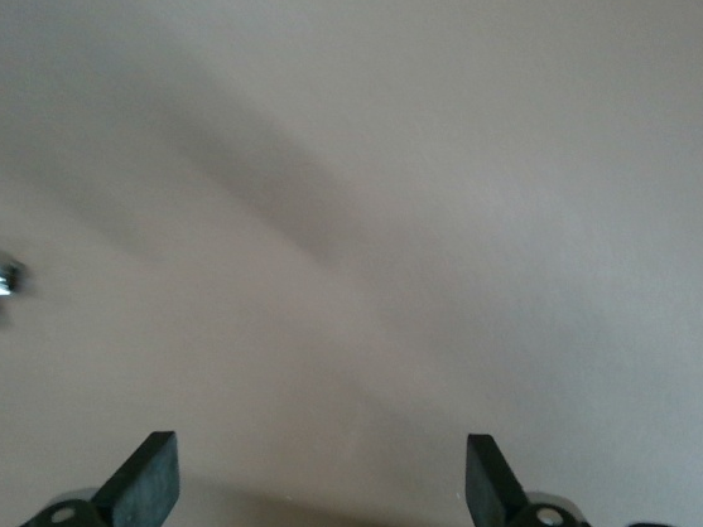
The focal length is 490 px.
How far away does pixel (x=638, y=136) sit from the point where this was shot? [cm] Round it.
25 centimetres
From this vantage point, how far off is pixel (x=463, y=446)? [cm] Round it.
31 centimetres
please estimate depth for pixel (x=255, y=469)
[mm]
316 millimetres
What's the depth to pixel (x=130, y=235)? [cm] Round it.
27 centimetres
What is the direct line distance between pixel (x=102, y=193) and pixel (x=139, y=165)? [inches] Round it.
1 inch
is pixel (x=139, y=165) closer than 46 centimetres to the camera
yes
